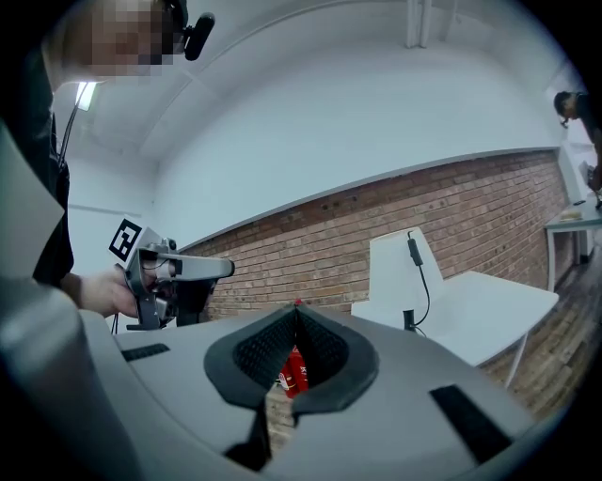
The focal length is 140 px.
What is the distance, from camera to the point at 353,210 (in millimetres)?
832

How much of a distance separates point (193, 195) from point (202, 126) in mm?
970

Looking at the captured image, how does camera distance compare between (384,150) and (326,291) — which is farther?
(326,291)

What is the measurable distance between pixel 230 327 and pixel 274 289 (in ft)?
3.27

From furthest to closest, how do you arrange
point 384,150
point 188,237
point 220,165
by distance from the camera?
1. point 188,237
2. point 220,165
3. point 384,150

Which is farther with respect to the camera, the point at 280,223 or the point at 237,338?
the point at 280,223

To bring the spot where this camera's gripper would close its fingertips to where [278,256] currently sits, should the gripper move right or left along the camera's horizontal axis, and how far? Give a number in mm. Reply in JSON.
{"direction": "left", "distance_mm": 150}

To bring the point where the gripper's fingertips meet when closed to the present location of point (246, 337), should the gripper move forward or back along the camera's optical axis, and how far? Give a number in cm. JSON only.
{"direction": "back", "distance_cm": 4.6}

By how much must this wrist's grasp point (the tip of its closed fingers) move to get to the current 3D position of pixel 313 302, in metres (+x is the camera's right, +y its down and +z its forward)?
(0.091, 0.377, 0.784)

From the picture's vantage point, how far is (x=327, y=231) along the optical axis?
0.88 metres

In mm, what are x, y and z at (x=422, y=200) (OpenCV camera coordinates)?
(733, -227, 685)

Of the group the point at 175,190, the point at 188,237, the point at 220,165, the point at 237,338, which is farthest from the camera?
the point at 175,190

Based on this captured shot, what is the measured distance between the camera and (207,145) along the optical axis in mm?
1172

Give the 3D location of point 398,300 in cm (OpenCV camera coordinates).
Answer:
(23.4, 14.9, 28.7)

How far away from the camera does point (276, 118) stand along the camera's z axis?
899mm

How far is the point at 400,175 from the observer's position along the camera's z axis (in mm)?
733

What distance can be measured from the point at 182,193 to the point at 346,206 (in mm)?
1675

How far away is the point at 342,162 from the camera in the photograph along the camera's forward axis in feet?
2.38

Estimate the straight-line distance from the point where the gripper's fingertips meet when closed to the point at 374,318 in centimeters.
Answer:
67.7

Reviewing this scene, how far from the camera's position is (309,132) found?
2.626 feet

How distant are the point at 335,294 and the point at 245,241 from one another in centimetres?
77.6

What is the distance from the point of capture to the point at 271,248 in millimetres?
1014

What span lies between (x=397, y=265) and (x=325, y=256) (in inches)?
23.27

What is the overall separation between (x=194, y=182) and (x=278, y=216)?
1036 millimetres

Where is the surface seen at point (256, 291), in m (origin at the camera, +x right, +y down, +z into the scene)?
(-0.350, 0.420, 1.046)

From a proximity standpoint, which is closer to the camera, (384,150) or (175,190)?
(384,150)

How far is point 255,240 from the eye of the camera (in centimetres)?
106.6
